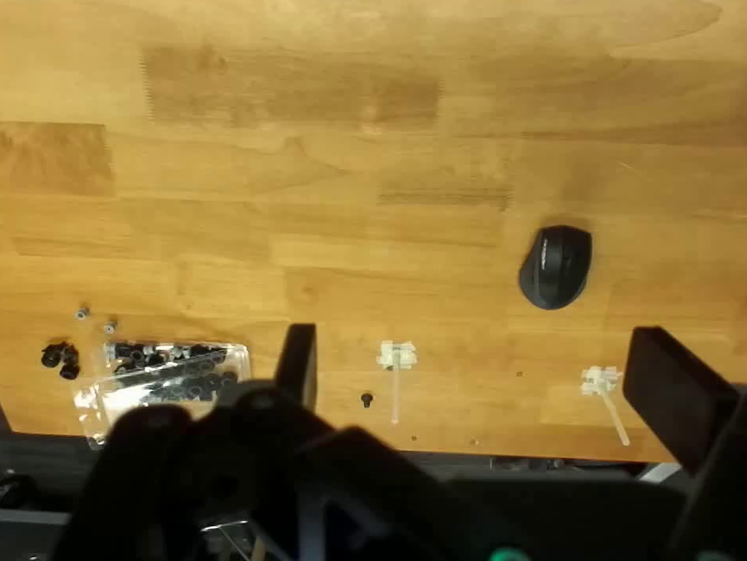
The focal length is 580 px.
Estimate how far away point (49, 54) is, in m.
0.528
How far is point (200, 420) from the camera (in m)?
0.117
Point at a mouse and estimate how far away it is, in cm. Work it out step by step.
Location: (558, 259)
Edges: (542, 308), (569, 226)
Size in pixels = sqrt((569 - 542)^2 + (308 - 226)^2) = 86 px
Actual size ≈ 9.4 cm
Depth = focal length * actual size / size in pixels = 580 * 9.4 / 86 = 63.4 cm
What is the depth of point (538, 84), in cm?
52.2
